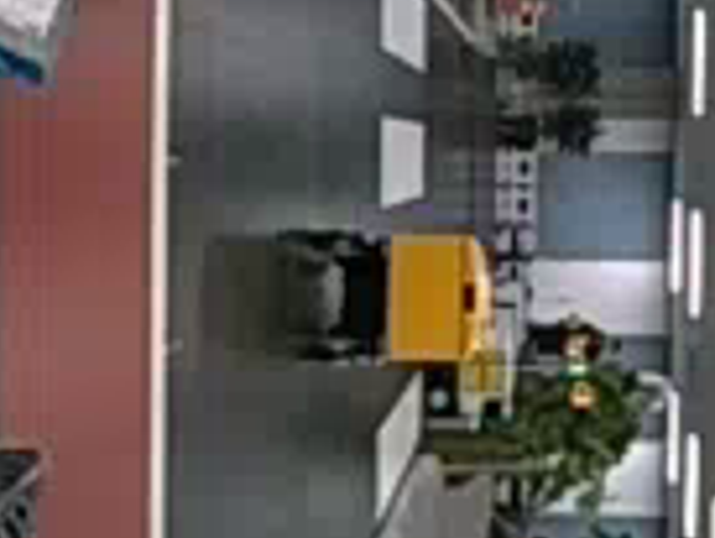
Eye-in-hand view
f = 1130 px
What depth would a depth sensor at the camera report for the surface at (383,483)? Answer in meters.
6.94 m
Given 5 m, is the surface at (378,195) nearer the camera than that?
no
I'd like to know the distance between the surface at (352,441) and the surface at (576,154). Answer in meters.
5.13 m
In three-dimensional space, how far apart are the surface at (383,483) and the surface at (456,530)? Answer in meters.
2.64 m
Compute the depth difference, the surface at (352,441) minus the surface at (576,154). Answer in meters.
-4.30 m
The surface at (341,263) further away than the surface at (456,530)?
no
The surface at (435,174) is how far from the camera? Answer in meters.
8.92 m
